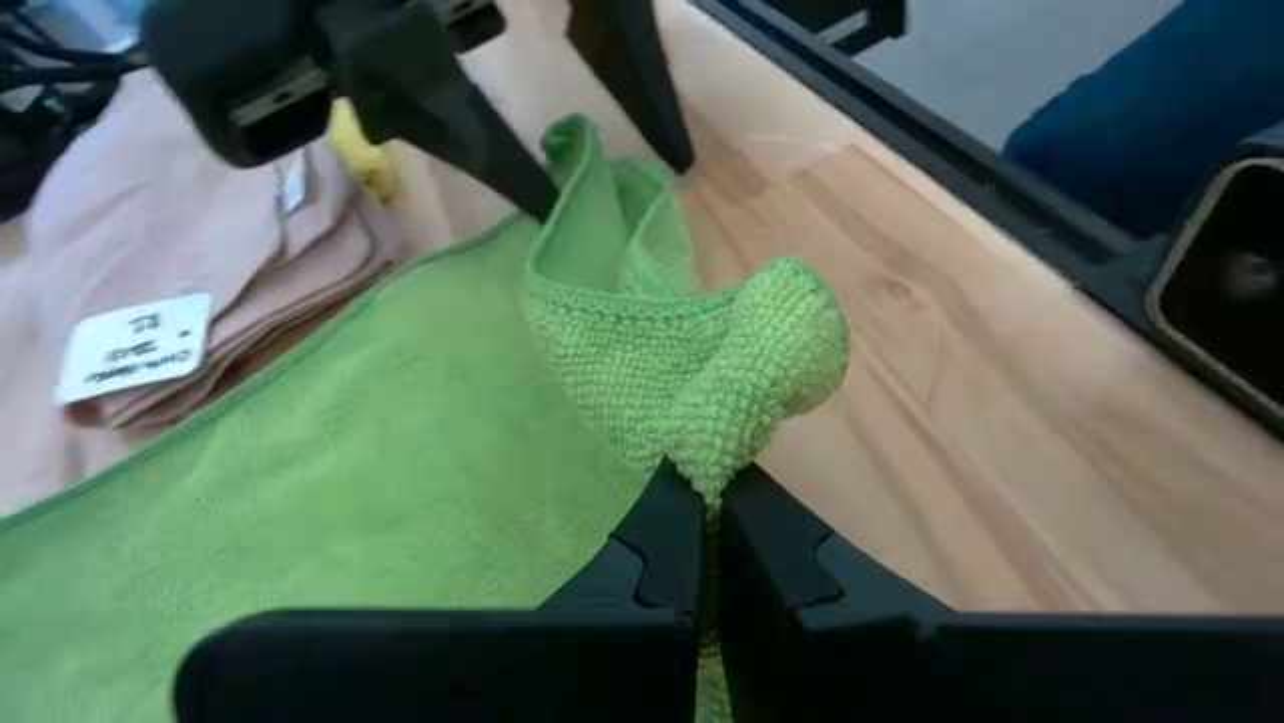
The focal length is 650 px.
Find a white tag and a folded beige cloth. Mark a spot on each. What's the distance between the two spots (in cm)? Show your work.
White tag: at (137, 346), depth ≈ 22.3 cm
Folded beige cloth: at (221, 262), depth ≈ 23.9 cm
Offset across the image ≈ 3.7 cm
Depth offset = 23.9 − 22.3 = 1.6 cm
Straight-line distance = √(offset across the image² + depth offset²) = √(3.7² + 1.6²) = 4.0 cm
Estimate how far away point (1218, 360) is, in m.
0.126
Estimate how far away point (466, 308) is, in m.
0.212
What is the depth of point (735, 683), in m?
0.084
